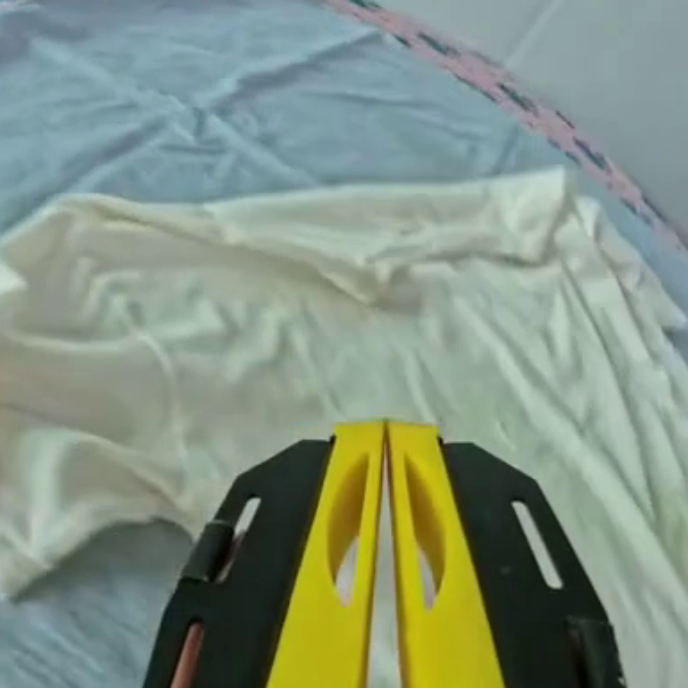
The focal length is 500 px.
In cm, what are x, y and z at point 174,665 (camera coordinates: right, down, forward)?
(-2.6, 4.6, 6.3)

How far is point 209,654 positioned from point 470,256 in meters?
0.585

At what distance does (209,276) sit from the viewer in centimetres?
42.5

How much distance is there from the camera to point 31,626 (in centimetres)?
22.3

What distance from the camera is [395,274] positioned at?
0.519 meters

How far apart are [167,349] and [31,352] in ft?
0.321

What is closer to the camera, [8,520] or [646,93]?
[8,520]

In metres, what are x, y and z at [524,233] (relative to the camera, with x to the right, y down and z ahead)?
(0.254, -0.165, 0.696)

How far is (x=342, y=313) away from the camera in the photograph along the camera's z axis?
455 mm

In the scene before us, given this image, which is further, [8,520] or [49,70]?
[49,70]

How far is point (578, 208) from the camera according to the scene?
2.683 ft

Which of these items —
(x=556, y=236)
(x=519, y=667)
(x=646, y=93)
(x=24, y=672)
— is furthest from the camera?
(x=646, y=93)

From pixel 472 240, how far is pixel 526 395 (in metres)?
0.226

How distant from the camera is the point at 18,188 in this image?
409mm

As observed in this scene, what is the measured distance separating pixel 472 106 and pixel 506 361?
0.683 m

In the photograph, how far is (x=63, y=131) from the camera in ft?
1.550

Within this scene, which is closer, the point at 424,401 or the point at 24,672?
the point at 24,672

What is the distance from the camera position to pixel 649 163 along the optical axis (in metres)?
1.360

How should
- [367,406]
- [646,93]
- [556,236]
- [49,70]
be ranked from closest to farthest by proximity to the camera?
[367,406] < [49,70] < [556,236] < [646,93]

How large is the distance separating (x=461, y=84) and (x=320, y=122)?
0.523 m

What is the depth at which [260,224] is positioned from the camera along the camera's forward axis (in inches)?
19.14

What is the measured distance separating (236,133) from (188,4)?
1.390ft

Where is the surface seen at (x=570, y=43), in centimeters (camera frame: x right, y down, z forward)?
(59.8, -85.8, 120.3)
